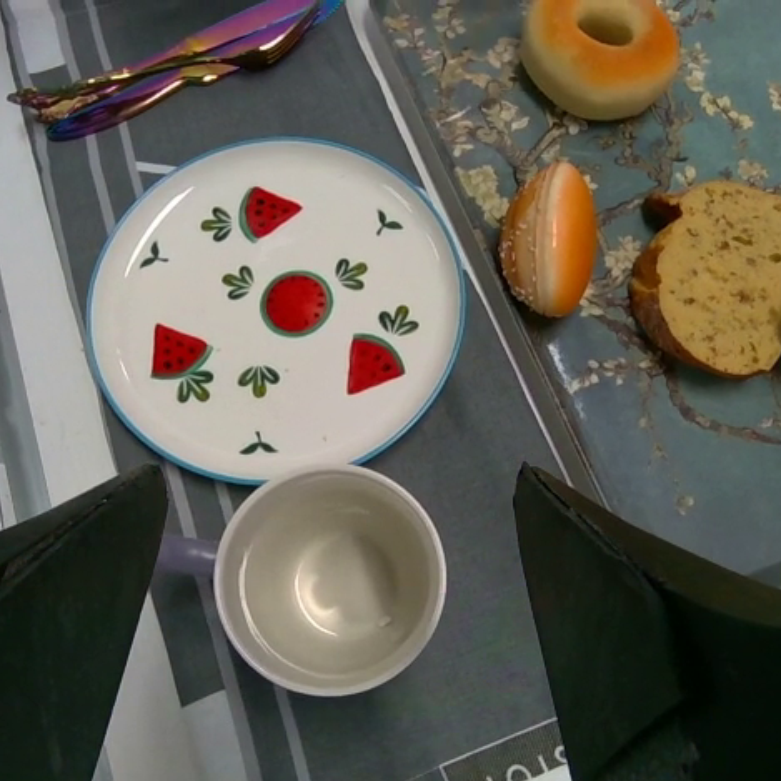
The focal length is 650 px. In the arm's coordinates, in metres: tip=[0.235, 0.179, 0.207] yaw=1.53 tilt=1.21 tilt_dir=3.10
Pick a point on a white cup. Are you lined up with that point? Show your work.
White cup: at (330, 575)
Where the gripper would land if lowered straight down: (355, 561)
Offset right in the picture ≈ -0.012 m
Offset up in the picture ≈ -0.006 m
Picture right, in the arm's axes = (cos(yaw), sin(yaw)) = (cos(1.53), sin(1.53)) = (0.041, 0.999)
Picture up, in the arm's axes = (-sin(yaw), cos(yaw)) = (-0.999, 0.041)
Move = offset right × picture right + offset up × picture up = -0.012 × (0.041, 0.999) + (-0.006) × (-0.999, 0.041) = (0.006, -0.012) m
Goal = tip + move = (0.235, 0.179) + (0.006, -0.012) = (0.241, 0.167) m
Length of the move = √(0.006² + (-0.012)²) = 0.013 m
Lined up (within 0.02 m)? 0.013 < 0.02, so yes
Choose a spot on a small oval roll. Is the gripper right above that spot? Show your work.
Small oval roll: at (550, 225)
Where the gripper would land if lowered straight down: (355, 561)
Offset right in the picture ≈ 0.096 m
Offset up in the picture ≈ 0.159 m
Picture right, in the arm's axes = (cos(yaw), sin(yaw)) = (cos(1.53), sin(1.53)) = (0.041, 0.999)
Picture up, in the arm's axes = (-sin(yaw), cos(yaw)) = (-0.999, 0.041)
Move = offset right × picture right + offset up × picture up = 0.096 × (0.041, 0.999) + 0.159 × (-0.999, 0.041) = (-0.155, 0.102) m
Goal = tip + move = (0.235, 0.179) + (-0.155, 0.102) = (0.080, 0.281) m
Length of the move = √((-0.155)² + 0.102²) = 0.186 m
Lined up (within 0.02 m)? 0.186 ≥ 0.02, so no
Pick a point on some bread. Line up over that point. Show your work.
Bread: at (716, 282)
Where the gripper would land if lowered straight down: (355, 561)
Offset right in the picture ≈ 0.187 m
Offset up in the picture ≈ 0.142 m
Picture right, in the arm's axes = (cos(yaw), sin(yaw)) = (cos(1.53), sin(1.53)) = (0.041, 0.999)
Picture up, in the arm's axes = (-sin(yaw), cos(yaw)) = (-0.999, 0.041)
Move = offset right × picture right + offset up × picture up = 0.187 × (0.041, 0.999) + 0.142 × (-0.999, 0.041) = (-0.134, 0.193) m
Goal = tip + move = (0.235, 0.179) + (-0.134, 0.193) = (0.101, 0.372) m
Length of the move = √((-0.134)² + 0.193²) = 0.235 m
Lined up before the move (within 0.02 m)? 0.235 ≥ 0.02, so no
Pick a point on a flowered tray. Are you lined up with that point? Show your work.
Flowered tray: at (763, 470)
Where the gripper would land if lowered straight down: (355, 561)
Offset right in the picture ≈ 0.211 m
Offset up in the picture ≈ 0.048 m
Picture right, in the arm's axes = (cos(yaw), sin(yaw)) = (cos(1.53), sin(1.53)) = (0.041, 0.999)
Picture up, in the arm's axes = (-sin(yaw), cos(yaw)) = (-0.999, 0.041)
Move = offset right × picture right + offset up × picture up = 0.211 × (0.041, 0.999) + 0.048 × (-0.999, 0.041) = (-0.039, 0.213) m
Goal = tip + move = (0.235, 0.179) + (-0.039, 0.213) = (0.196, 0.392) m
Length of the move = √((-0.039)² + 0.213²) = 0.217 m
Lined up (within 0.02 m)? 0.217 ≥ 0.02, so no
